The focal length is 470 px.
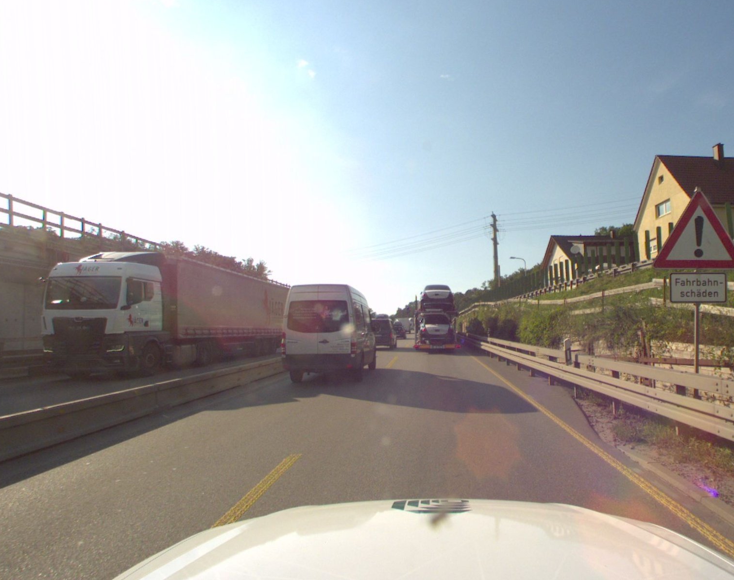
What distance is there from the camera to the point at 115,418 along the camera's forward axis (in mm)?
7804

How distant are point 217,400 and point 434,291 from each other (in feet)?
52.9

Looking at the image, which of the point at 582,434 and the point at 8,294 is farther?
the point at 8,294

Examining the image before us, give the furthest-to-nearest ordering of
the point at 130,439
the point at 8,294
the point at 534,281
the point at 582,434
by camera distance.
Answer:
the point at 534,281 > the point at 8,294 > the point at 130,439 > the point at 582,434

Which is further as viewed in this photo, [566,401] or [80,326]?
[80,326]

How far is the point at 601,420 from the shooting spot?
7.09m

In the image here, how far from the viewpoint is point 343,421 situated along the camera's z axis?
7596 mm

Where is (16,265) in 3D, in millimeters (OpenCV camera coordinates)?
(-12736, -782, 19277)

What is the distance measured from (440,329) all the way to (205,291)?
11.5 meters

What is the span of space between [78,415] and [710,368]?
10242mm

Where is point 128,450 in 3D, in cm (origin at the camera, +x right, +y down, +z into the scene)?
(-296, 202, 627)

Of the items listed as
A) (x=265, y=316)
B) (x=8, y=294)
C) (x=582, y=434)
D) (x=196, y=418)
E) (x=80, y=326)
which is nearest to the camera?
(x=582, y=434)

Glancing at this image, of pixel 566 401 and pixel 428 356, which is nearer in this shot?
pixel 566 401

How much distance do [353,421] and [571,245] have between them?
175ft

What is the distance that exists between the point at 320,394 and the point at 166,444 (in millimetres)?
4671

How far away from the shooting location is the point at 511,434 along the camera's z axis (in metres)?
6.22

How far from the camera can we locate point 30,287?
831 inches

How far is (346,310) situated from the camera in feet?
38.2

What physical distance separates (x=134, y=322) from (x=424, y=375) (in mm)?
8815

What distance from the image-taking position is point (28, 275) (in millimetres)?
20163

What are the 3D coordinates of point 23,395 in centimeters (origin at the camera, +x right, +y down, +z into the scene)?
(-804, 251, 1216)

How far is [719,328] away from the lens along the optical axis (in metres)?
7.52

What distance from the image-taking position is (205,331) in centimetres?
1923
